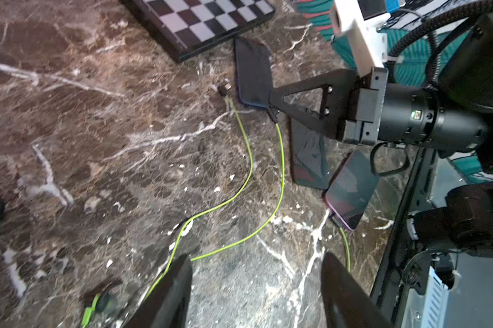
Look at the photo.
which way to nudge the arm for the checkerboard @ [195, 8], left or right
Left
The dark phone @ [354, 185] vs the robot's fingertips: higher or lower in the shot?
Higher
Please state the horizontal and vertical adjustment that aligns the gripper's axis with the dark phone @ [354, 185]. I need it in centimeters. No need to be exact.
Right 18cm, then down 18cm
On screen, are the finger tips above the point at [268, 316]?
Yes
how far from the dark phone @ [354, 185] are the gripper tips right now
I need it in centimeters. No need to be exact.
About 37cm
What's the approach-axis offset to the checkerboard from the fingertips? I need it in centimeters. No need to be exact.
About 39cm
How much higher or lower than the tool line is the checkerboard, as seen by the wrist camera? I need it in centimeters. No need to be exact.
Up 9cm
